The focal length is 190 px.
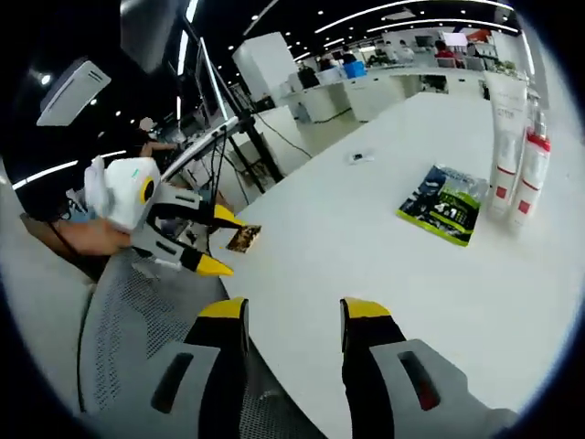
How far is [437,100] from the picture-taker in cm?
54.8

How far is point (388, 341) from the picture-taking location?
6.0 cm

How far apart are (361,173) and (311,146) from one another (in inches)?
98.18

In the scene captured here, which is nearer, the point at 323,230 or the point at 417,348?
the point at 417,348

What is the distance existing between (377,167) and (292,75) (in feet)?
13.123

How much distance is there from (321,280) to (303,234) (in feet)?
0.303

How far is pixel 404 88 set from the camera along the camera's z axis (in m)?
2.006

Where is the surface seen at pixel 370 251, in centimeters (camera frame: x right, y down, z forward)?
(9.8, 4.5, 23.1)

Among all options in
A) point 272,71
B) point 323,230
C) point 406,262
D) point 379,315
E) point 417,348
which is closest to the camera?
point 417,348

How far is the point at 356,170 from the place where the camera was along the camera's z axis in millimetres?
378

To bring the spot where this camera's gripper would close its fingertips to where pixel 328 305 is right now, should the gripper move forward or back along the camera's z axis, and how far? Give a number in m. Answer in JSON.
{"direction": "forward", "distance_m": 0.073}

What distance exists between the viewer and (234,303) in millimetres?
97

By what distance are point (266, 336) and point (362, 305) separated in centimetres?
15.9

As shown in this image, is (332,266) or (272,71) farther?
(272,71)

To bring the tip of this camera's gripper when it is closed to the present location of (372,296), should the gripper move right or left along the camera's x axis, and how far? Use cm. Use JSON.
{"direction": "right", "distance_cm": 7.5}

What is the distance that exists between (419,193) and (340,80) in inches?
125.93

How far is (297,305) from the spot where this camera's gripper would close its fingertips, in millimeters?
105

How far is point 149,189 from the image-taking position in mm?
151

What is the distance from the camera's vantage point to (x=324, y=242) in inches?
10.77

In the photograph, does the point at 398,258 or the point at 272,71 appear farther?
the point at 272,71

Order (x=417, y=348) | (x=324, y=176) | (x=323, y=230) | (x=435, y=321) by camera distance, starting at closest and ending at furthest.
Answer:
(x=417, y=348), (x=435, y=321), (x=323, y=230), (x=324, y=176)

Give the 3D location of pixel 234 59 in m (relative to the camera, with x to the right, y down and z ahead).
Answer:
(-1.574, -4.126, 3.705)

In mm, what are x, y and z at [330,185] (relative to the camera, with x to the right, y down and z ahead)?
(72, -60, 374)

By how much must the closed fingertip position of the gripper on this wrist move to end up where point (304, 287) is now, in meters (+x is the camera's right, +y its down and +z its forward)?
(0.002, 0.035, 0.105)

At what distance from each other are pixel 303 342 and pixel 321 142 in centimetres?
279.7

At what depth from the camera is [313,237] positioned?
11.47 inches

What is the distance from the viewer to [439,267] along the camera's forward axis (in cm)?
16.9
